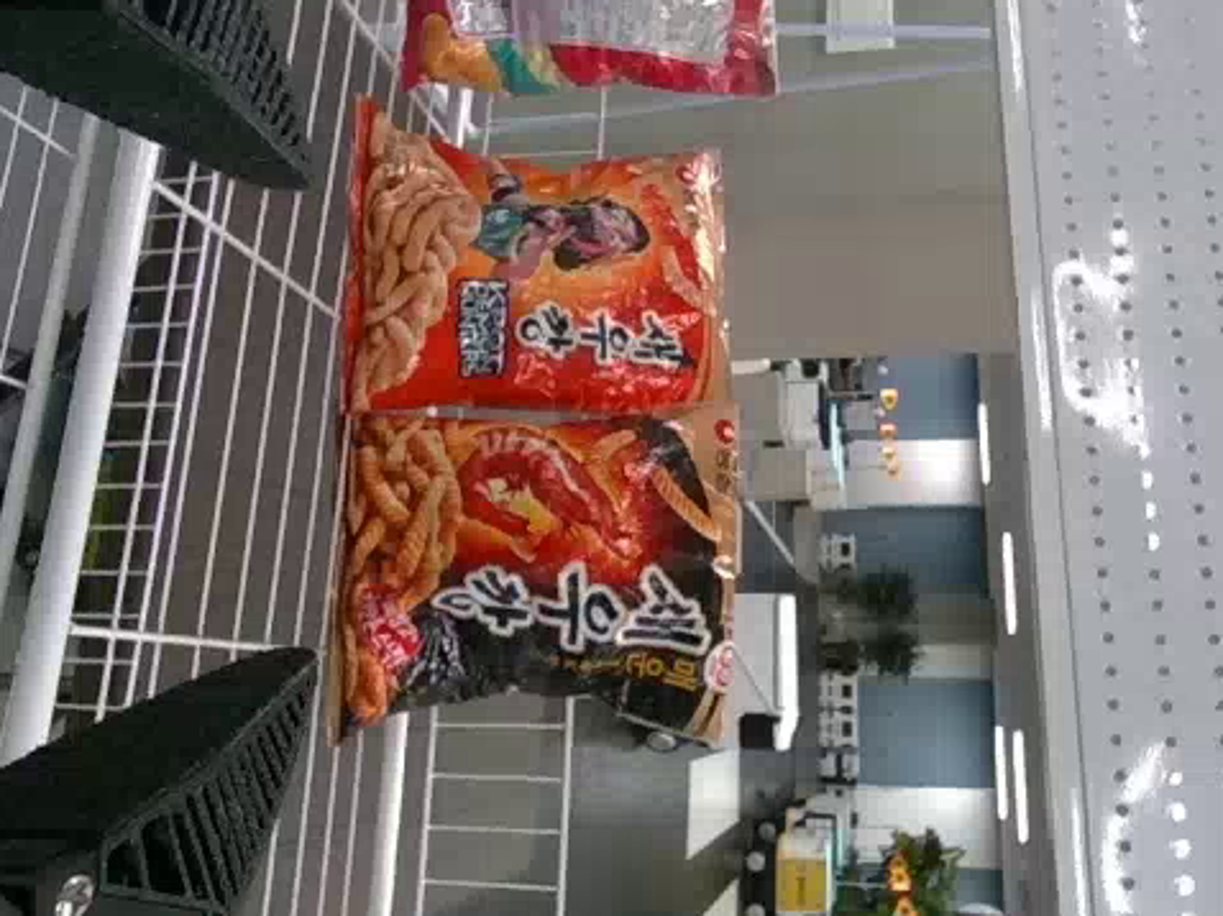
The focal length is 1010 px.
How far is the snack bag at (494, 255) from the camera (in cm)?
54.6
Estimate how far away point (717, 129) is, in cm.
179.1
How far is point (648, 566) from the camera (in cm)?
49.8
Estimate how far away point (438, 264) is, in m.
0.510
